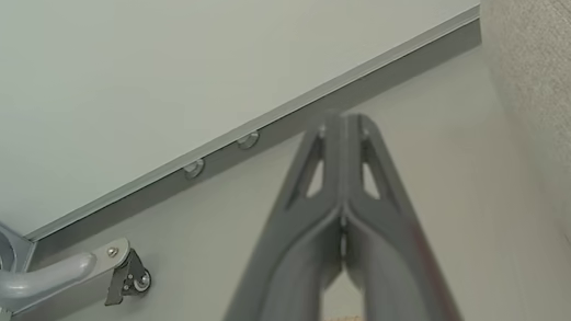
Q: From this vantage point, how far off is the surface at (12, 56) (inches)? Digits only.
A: 27.6
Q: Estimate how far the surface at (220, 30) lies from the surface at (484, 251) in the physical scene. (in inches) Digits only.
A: 16.4
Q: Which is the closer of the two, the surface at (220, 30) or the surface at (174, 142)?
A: surface at (220, 30)
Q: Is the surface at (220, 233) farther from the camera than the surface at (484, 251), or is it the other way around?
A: surface at (220, 233)
